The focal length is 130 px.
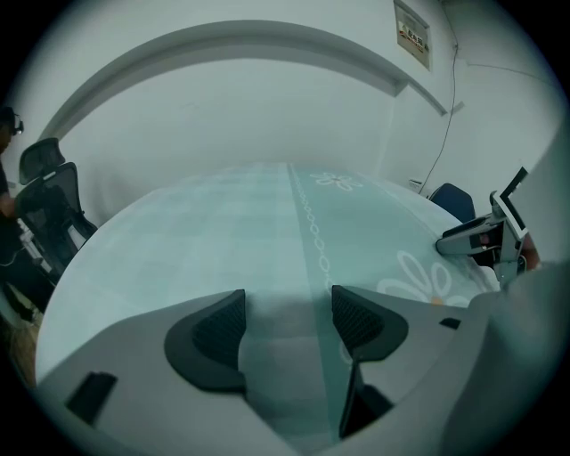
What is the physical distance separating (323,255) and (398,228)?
0.522 feet

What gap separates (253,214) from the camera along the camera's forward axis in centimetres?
20.0

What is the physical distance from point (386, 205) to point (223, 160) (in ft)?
2.767

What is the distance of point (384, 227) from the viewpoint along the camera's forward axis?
0.190 m

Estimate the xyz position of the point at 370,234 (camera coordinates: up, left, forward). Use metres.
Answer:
(-0.013, -0.119, 0.174)

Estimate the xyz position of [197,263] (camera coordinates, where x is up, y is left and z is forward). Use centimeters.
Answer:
(-3.9, 9.4, 12.3)

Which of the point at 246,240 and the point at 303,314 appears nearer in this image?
the point at 303,314

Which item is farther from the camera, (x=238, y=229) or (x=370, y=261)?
(x=238, y=229)

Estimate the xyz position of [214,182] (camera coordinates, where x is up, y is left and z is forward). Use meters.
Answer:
(0.117, 0.194, 0.324)

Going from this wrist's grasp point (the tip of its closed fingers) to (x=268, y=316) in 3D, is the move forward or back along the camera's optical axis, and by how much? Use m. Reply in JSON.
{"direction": "back", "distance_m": 0.020}

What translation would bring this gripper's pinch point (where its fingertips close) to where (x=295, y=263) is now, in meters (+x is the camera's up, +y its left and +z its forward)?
(0.016, 0.000, 0.023)

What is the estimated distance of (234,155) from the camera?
725 millimetres

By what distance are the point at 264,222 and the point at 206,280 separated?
0.343ft

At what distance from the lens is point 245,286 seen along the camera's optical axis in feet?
0.359

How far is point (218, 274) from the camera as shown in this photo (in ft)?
0.377

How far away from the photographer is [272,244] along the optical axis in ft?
0.498

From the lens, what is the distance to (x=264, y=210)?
0.693ft

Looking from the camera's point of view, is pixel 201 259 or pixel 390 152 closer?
pixel 201 259

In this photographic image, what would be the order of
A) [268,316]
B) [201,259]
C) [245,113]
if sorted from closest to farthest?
[268,316], [201,259], [245,113]

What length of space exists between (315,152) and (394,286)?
0.889 meters

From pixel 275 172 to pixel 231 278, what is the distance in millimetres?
363

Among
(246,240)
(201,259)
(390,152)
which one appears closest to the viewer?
(201,259)

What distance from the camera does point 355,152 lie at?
2.779ft

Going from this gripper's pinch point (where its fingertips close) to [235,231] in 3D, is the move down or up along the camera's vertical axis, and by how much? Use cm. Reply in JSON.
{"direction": "up", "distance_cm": 4.7}

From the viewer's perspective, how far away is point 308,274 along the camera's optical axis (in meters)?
0.122

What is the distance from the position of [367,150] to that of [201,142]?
44.30 inches

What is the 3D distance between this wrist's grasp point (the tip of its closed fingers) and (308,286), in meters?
0.011
